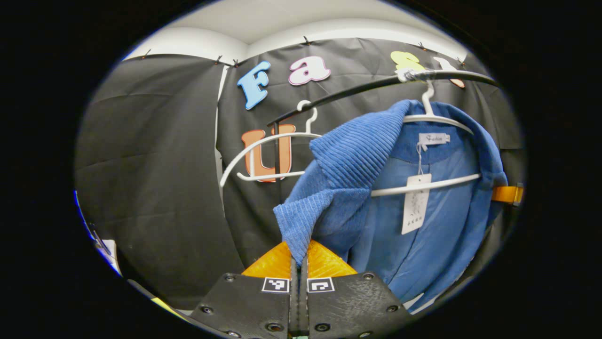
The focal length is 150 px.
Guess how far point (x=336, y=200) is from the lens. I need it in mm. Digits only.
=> 116
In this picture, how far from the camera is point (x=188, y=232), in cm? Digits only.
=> 57.7
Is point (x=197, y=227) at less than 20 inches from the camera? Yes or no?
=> No
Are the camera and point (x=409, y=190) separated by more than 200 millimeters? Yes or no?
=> No
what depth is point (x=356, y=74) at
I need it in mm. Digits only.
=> 517
